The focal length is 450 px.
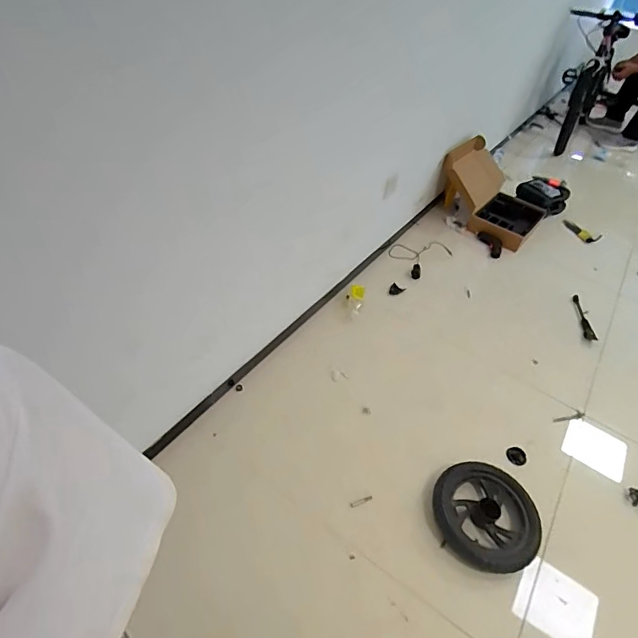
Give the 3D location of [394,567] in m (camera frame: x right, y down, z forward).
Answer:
(0.178, 0.585, 1.048)

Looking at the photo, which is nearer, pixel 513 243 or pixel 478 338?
pixel 478 338

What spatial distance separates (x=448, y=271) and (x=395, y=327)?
0.500 metres

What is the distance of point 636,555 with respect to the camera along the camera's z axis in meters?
1.122

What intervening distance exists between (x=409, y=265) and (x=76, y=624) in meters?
1.785

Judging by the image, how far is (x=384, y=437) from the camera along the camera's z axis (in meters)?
1.281

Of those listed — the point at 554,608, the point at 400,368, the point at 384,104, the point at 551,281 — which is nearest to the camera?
the point at 554,608

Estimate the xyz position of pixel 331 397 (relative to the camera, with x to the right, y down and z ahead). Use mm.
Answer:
(38, 241, 1371)

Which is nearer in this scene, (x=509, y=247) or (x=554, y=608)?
(x=554, y=608)

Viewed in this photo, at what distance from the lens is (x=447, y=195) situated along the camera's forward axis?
2.343m

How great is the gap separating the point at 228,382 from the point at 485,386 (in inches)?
32.88

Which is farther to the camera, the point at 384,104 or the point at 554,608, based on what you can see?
the point at 384,104

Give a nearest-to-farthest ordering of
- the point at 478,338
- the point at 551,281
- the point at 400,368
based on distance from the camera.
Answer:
the point at 400,368 < the point at 478,338 < the point at 551,281

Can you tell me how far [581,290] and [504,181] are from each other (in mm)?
890

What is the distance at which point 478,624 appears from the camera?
98.4 centimetres

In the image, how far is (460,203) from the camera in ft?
7.590

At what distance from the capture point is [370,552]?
1.066 metres

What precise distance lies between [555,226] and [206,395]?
2.016 m

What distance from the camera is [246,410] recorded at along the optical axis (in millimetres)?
1315

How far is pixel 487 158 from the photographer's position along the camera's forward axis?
2388 millimetres

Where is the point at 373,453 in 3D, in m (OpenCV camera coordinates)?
(0.153, 0.375, 1.246)

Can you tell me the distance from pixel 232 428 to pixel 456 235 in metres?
1.460

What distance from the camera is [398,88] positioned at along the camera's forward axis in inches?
51.76
